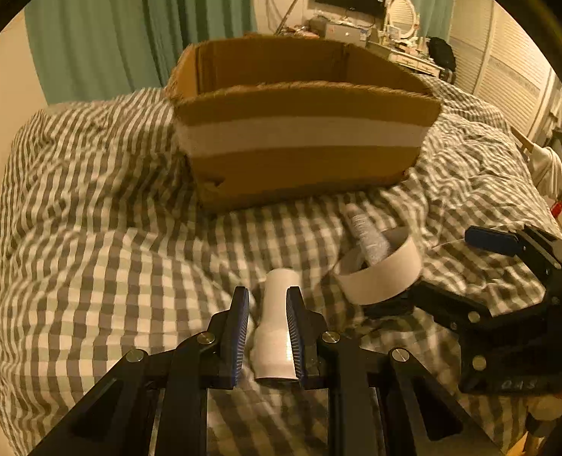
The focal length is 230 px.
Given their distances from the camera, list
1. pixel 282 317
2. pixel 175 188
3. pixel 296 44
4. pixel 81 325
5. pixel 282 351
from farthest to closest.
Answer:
1. pixel 296 44
2. pixel 175 188
3. pixel 282 317
4. pixel 282 351
5. pixel 81 325

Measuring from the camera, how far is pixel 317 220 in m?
0.255

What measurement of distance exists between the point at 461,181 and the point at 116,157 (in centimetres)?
47.8

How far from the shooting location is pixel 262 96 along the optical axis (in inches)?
5.76

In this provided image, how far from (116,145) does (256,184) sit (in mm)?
281

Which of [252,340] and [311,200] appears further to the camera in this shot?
[311,200]

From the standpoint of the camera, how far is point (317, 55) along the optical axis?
31.7cm

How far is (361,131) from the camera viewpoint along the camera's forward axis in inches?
7.78

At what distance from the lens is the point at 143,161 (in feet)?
0.770

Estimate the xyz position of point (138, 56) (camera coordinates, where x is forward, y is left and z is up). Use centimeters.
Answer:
(112.7, 101.4, 129.2)

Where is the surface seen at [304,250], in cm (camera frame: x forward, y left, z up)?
(23.2, -2.4, -2.2)

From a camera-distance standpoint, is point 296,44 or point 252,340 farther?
point 296,44

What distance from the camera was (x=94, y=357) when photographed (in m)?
0.089

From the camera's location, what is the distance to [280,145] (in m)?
0.188

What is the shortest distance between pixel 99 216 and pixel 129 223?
0.034 metres

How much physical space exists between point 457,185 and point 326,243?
0.769 ft

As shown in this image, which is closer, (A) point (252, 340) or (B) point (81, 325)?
(B) point (81, 325)

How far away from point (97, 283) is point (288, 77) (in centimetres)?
40.0

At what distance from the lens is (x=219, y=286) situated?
0.214m

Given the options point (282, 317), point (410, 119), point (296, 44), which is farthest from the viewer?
point (296, 44)

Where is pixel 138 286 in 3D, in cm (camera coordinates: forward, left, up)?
(14.7, 10.6, -4.4)

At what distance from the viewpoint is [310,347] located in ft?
0.242

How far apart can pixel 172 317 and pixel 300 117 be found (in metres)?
0.179
